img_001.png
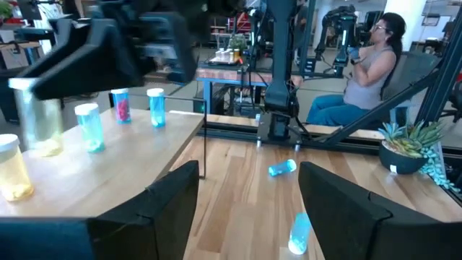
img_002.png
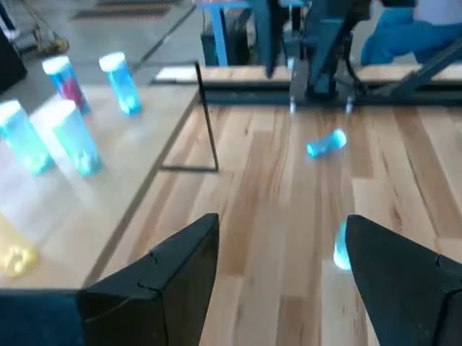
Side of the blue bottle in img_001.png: right.
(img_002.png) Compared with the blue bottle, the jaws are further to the right in the image.
